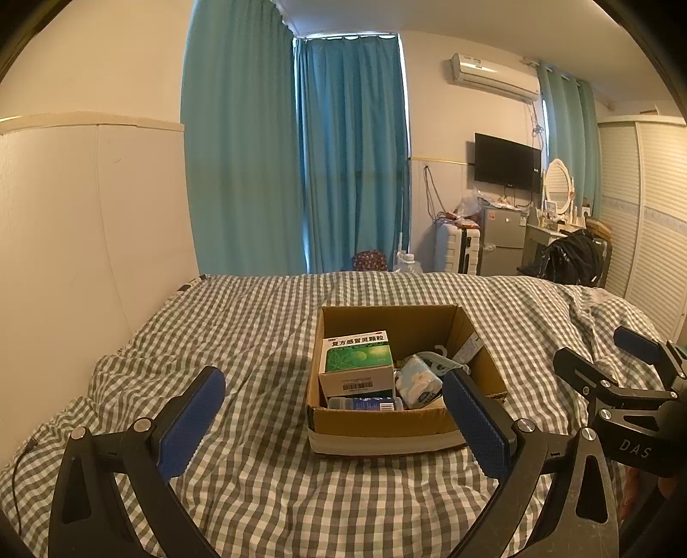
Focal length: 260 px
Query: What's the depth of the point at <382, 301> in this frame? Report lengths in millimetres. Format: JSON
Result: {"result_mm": 595}
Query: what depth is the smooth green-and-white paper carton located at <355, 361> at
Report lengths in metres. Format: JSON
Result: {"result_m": 0.315}
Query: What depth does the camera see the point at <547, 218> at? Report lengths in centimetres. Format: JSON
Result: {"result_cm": 172.4}
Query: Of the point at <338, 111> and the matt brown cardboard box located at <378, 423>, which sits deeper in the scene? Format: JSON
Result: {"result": "point at <338, 111>"}
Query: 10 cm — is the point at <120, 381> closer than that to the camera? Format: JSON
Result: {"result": false}
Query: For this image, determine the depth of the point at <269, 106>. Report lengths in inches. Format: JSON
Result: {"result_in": 52.0}
